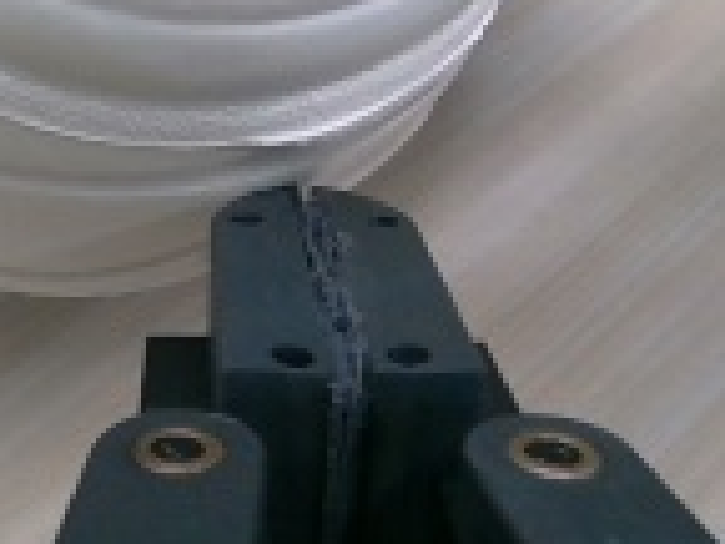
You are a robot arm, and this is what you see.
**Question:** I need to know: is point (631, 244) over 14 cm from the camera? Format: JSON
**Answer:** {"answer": true}

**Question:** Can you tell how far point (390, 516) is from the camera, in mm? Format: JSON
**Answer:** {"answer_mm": 82}

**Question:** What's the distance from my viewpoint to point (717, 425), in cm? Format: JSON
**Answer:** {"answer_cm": 23.4}

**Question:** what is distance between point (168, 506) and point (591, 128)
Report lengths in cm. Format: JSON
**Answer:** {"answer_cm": 23.3}

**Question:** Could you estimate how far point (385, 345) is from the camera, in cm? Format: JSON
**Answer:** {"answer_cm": 8.4}

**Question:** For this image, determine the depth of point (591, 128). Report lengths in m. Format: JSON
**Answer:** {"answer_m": 0.283}

